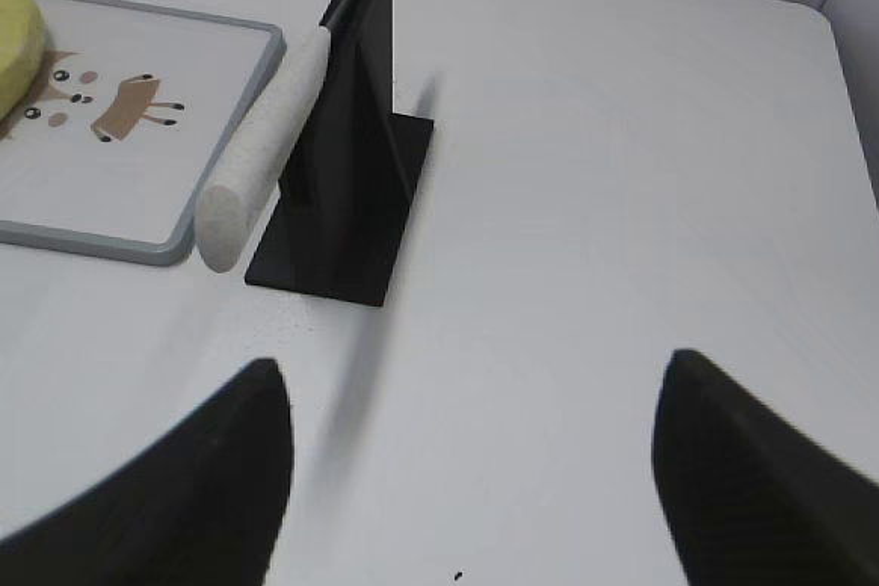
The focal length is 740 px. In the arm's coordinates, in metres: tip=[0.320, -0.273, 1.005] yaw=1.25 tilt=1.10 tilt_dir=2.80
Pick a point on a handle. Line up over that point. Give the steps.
Handle: pixel (236, 191)
Where the gripper would land: below the picture
Gap right in the picture ≈ -0.079 m
Gap up in the picture ≈ 0.128 m
Picture right, in the arm's axes = (cos(yaw), sin(yaw)) = (cos(1.25), sin(1.25)) = (0.315, 0.949)
Picture up, in the arm's axes = (-sin(yaw), cos(yaw)) = (-0.949, 0.315)
Move = gap right × picture right + gap up × picture up = -0.079 × (0.315, 0.949) + 0.128 × (-0.949, 0.315) = (-0.146, -0.035) m
Goal = tip + move = (0.320, -0.273) + (-0.146, -0.035) = (0.174, -0.308) m
Distance to move = √((-0.146)² + (-0.035)²) = 0.150 m
Lined up before the move (within 0.02 m)? 0.150 ≥ 0.02, so no
